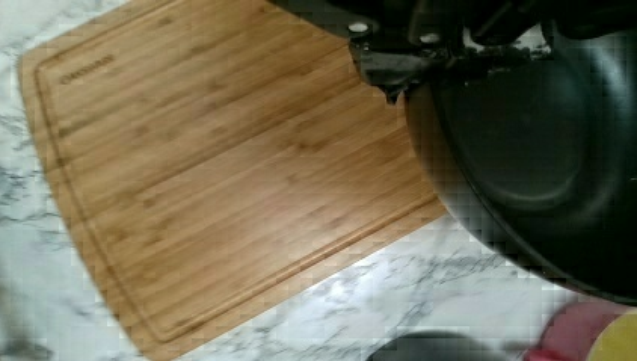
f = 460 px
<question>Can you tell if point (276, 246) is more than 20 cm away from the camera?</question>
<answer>yes</answer>
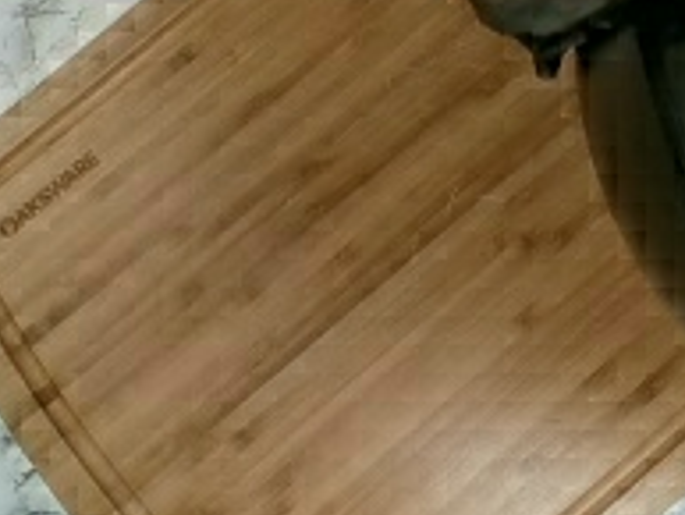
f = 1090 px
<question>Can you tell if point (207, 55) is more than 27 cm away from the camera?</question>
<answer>yes</answer>
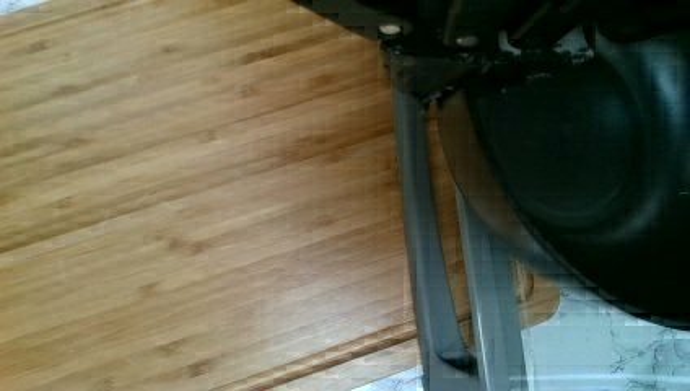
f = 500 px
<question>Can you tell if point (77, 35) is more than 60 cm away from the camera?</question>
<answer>no</answer>
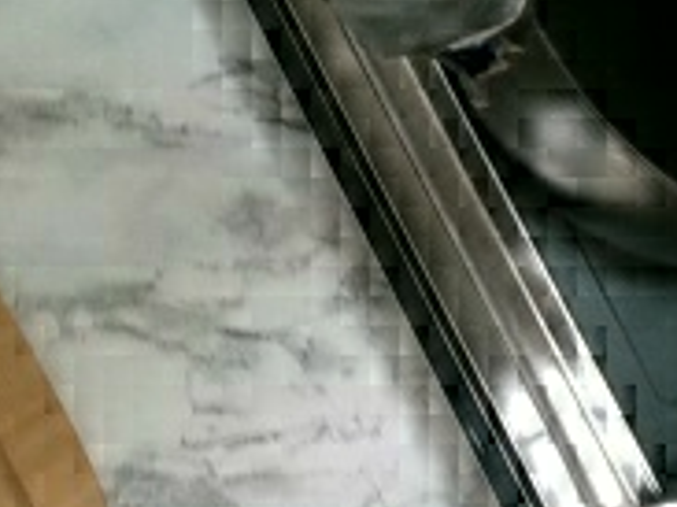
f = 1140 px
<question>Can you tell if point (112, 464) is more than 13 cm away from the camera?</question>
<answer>yes</answer>
